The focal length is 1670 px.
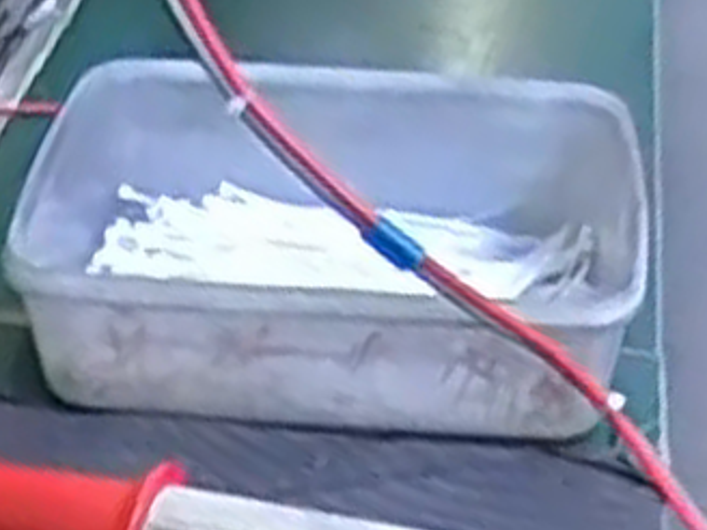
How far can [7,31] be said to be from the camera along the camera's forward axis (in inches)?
33.76

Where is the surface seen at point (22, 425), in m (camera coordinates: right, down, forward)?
(-0.118, 0.057, 0.601)

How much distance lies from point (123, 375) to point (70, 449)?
3.2 cm

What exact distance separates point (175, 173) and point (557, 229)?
16.4 centimetres

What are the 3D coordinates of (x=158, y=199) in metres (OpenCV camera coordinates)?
(-0.083, -0.028, 0.716)

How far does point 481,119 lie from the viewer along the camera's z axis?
2.240ft

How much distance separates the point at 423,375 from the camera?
0.58 m

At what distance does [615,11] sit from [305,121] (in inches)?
27.51

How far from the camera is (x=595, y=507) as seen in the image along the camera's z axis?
1.865 feet

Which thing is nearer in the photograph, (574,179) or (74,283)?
(74,283)

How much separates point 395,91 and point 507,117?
0.05m

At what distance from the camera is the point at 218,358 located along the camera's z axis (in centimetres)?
58.3

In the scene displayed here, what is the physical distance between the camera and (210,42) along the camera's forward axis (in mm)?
501

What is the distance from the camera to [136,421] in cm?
59.5

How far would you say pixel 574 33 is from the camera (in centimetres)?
135.8

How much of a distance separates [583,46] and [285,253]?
744mm

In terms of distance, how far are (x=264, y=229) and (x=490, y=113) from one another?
0.10 metres

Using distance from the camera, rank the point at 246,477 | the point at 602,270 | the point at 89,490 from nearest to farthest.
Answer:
the point at 89,490 < the point at 246,477 < the point at 602,270

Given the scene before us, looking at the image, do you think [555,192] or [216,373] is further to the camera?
[555,192]

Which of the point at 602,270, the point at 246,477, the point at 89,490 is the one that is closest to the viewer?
the point at 89,490

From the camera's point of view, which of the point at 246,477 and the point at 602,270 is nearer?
the point at 246,477

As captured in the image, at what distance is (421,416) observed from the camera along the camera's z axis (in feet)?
1.92

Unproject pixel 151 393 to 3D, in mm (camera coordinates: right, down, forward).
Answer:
(-71, 45, 595)
